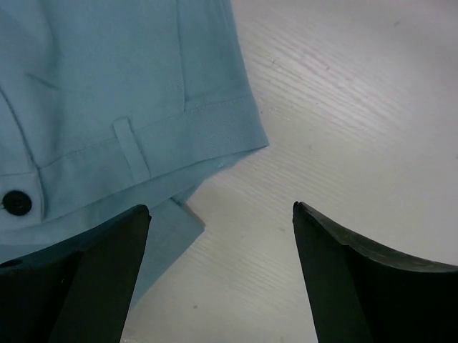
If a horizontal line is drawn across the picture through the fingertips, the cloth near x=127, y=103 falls above it.
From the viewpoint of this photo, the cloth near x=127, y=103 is 23 cm away.
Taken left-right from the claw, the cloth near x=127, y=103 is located 8 cm to the left.
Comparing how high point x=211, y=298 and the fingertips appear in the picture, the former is lower.
